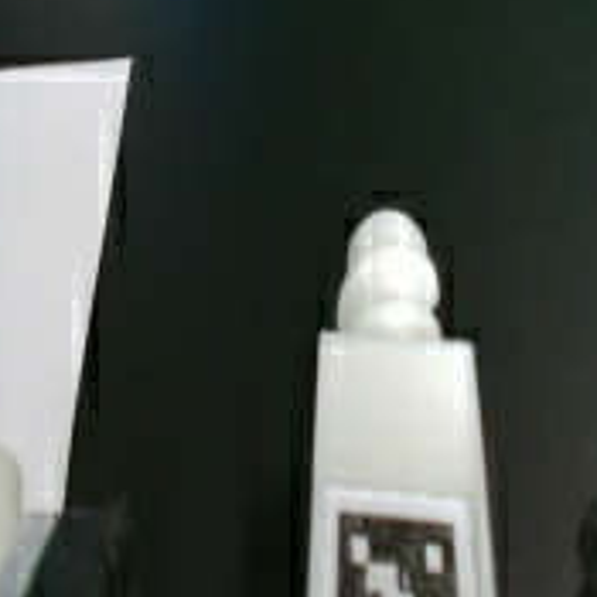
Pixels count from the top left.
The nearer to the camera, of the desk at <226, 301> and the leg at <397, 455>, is the leg.
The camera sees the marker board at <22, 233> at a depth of 16.7 centimetres.
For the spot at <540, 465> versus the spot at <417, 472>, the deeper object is the spot at <540, 465>.
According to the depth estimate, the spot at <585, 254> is 15.5 centimetres from the camera.
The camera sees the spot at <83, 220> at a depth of 16.8 centimetres.
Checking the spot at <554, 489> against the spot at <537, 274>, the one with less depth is the spot at <554, 489>.
